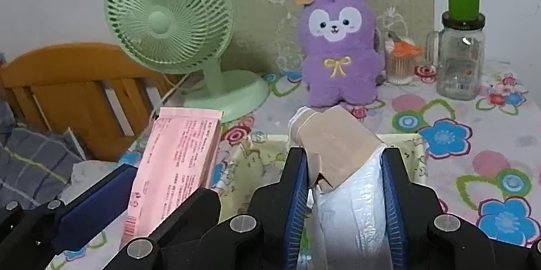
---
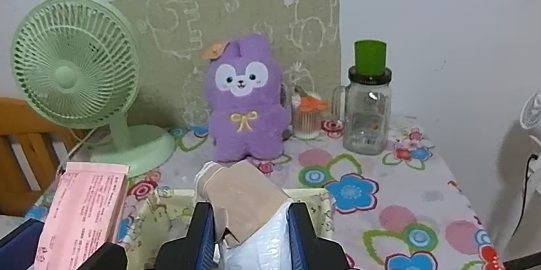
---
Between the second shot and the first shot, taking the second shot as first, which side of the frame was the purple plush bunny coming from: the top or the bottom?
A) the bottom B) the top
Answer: A) the bottom
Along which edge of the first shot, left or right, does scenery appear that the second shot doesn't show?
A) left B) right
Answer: A) left
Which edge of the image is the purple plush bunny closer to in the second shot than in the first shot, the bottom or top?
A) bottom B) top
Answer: A) bottom
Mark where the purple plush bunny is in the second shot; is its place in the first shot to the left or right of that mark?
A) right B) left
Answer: A) right
